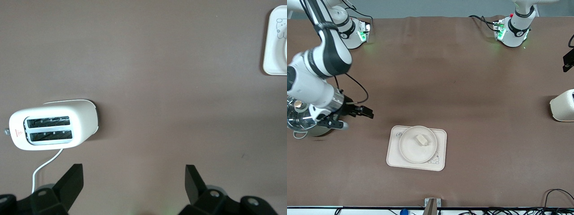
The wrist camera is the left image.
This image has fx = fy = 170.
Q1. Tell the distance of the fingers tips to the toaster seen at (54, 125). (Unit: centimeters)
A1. 44.5 centimeters

